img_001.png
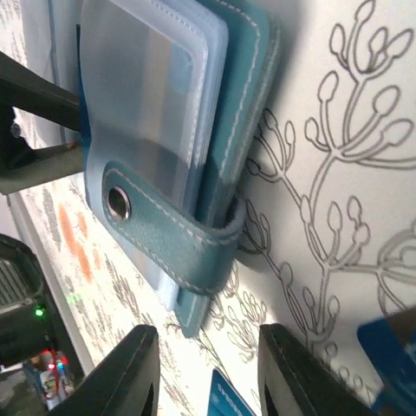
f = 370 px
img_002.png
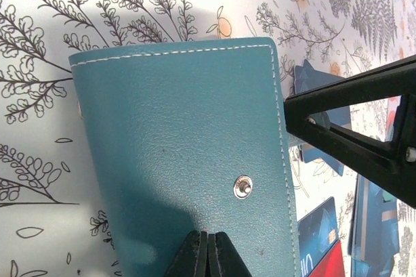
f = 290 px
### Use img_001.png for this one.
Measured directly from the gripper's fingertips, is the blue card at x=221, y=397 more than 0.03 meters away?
Yep.

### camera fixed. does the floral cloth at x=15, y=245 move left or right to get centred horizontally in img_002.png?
Right.

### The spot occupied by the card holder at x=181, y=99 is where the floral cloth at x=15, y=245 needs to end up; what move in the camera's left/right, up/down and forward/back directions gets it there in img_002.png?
Right 0.045 meters, then up 0.041 meters, then forward 0.011 meters.

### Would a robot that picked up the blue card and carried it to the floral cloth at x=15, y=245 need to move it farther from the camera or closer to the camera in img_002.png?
Closer.

